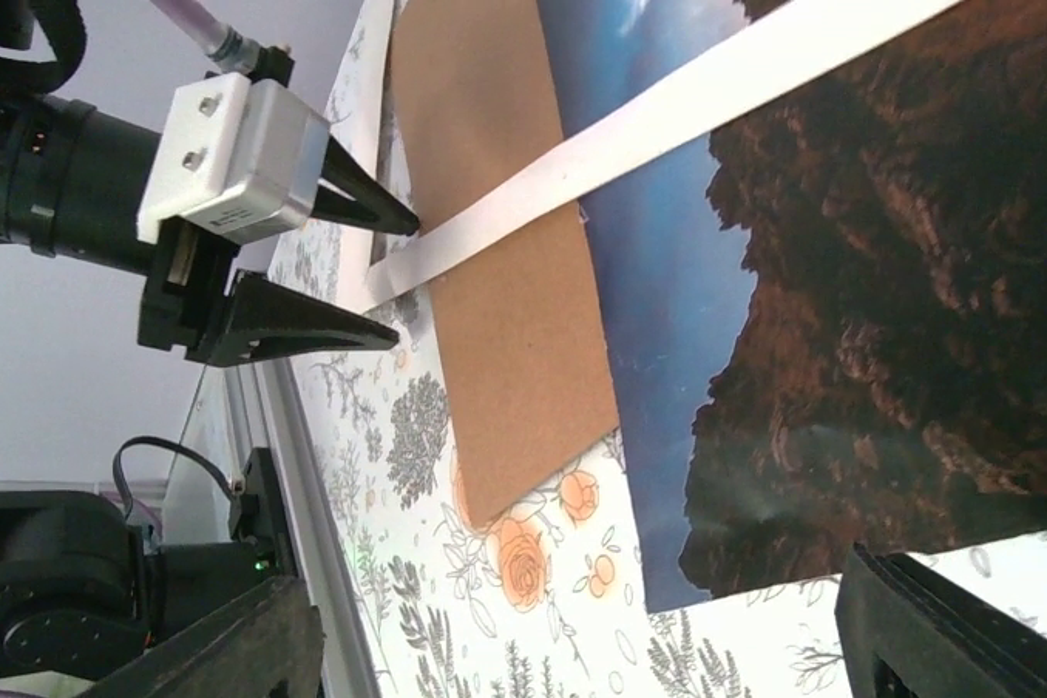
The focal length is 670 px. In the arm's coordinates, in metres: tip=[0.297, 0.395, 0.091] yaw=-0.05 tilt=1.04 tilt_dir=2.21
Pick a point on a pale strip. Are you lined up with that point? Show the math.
Pale strip: at (814, 34)
Spot straight below the gripper: (847, 596)
Gap right in the picture ≈ 0.013 m (measured parallel to the ground, though from here the point appears left of the landing spot)
Gap up in the picture ≈ 0.135 m
Picture right, in the arm's axes = (cos(yaw), sin(yaw)) = (cos(-0.05), sin(-0.05)) = (0.999, -0.050)
Picture up, in the arm's axes = (-sin(yaw), cos(yaw)) = (0.050, 0.999)
Move = gap right × picture right + gap up × picture up = 0.013 × (0.999, -0.050) + 0.135 × (0.050, 0.999) = (0.020, 0.134) m
New position = tip + move = (0.297, 0.395) + (0.020, 0.134) = (0.317, 0.529) m
Distance to move = √(0.020² + 0.134²) = 0.135 m
Lined up (within 0.02 m)? 0.135 ≥ 0.02, so no
